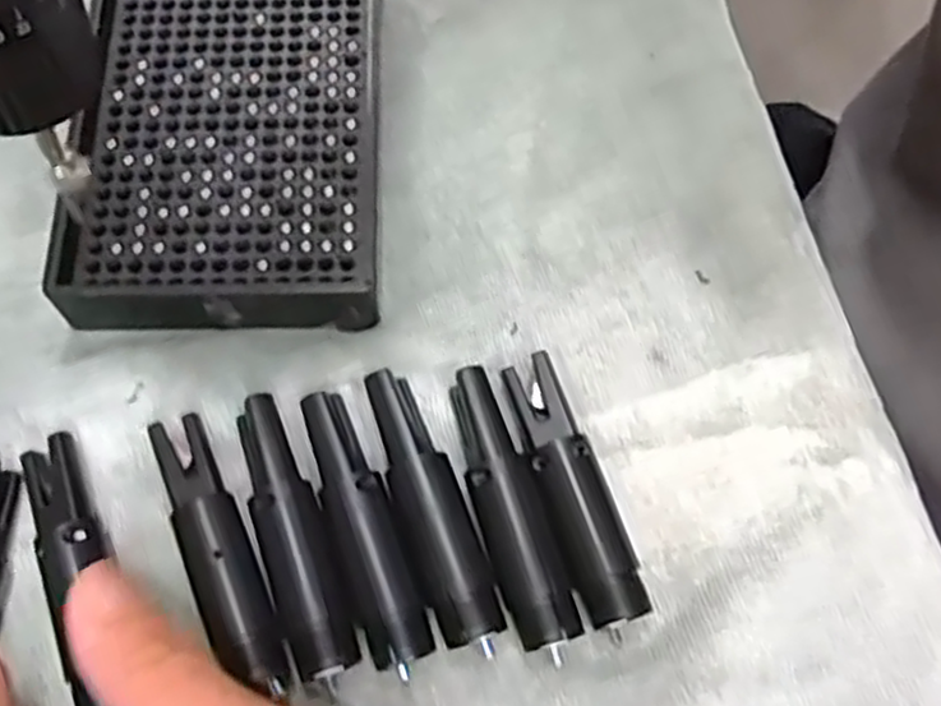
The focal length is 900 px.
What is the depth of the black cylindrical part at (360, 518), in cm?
22.7
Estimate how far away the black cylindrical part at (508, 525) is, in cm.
22.9
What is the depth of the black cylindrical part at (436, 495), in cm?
22.9
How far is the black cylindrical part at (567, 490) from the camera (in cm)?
23.3
